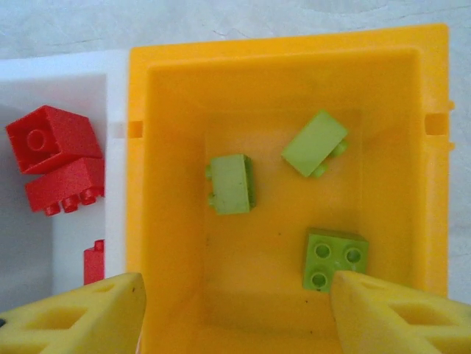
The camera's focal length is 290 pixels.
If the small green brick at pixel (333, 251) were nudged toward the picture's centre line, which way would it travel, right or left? Left.
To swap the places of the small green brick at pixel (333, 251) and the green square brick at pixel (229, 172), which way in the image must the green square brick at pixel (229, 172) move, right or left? Right.
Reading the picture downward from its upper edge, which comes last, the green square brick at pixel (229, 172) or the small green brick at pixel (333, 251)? The small green brick.
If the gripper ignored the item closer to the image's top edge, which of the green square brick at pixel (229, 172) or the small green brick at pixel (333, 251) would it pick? The small green brick.
